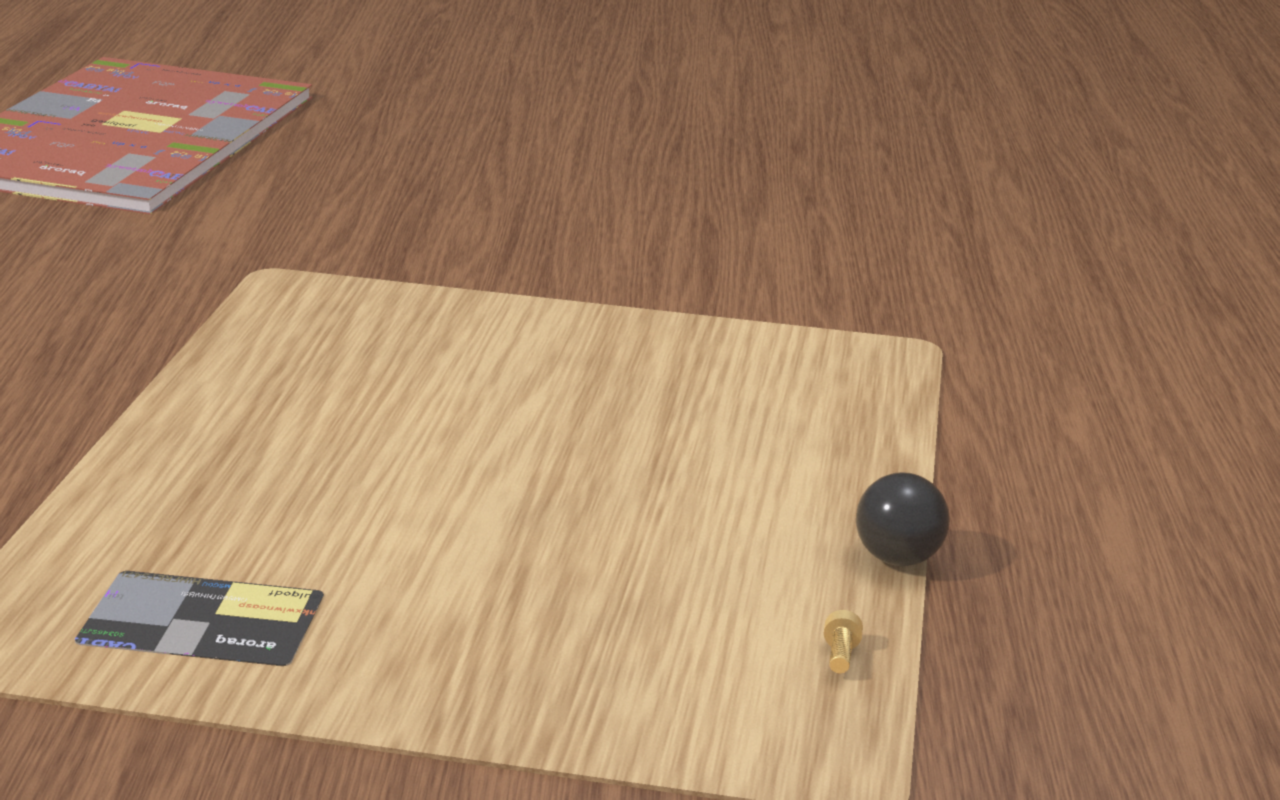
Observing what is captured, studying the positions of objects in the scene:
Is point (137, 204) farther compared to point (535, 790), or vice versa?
point (137, 204)

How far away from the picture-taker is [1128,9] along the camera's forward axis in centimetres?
167.1

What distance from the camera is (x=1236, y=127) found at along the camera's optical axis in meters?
1.398

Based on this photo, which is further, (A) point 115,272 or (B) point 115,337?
(A) point 115,272

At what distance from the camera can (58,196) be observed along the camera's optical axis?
1.176 metres

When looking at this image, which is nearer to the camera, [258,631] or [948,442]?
[258,631]

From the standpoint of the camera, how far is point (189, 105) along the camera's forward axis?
1.310 metres

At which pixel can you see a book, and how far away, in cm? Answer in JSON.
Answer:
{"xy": [135, 131], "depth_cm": 126.0}

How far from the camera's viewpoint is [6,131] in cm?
124.9

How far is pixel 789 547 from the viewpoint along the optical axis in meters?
0.849

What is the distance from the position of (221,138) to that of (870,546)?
1.993 ft

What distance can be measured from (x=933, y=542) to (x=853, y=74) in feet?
2.356

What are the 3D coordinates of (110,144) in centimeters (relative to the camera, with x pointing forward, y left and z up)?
(123.6, 33.4, 16.1)

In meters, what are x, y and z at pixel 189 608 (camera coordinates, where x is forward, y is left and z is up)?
(0.784, 0.180, -0.083)

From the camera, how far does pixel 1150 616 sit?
81.6cm

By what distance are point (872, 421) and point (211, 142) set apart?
0.513 m

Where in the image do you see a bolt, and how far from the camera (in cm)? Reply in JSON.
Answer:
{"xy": [842, 637], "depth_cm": 76.8}

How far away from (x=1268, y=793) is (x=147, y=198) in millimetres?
732

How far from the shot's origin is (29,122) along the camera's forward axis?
1.266 m
